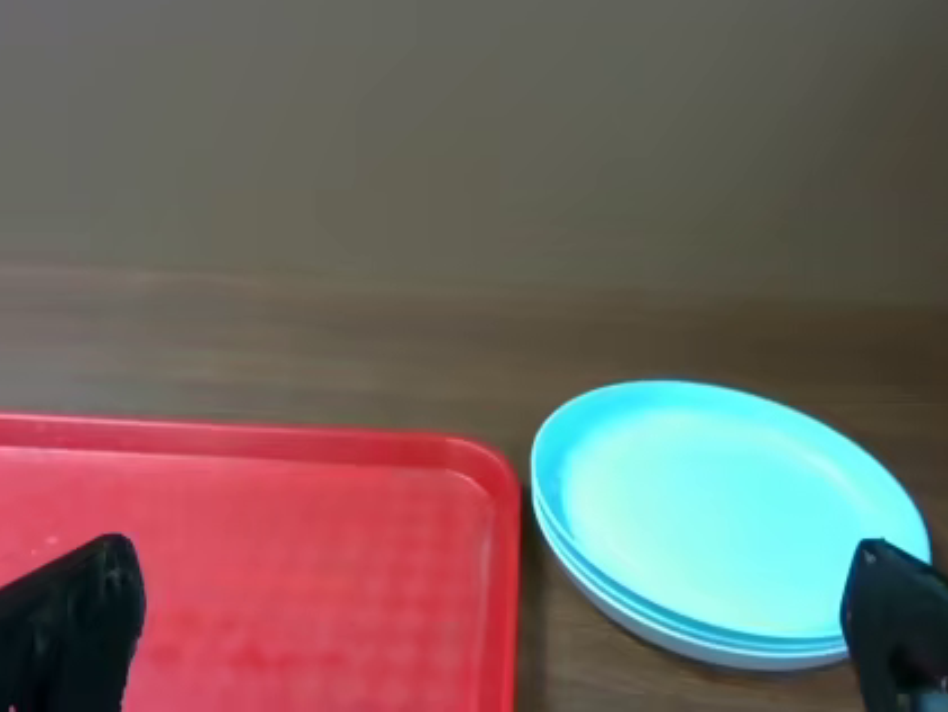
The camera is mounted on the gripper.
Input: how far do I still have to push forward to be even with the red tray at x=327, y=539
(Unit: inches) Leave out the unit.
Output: 7.8
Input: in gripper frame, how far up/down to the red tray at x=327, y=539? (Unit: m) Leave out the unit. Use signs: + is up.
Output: -0.175
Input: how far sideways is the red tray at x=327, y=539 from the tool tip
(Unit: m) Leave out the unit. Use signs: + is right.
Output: -0.080
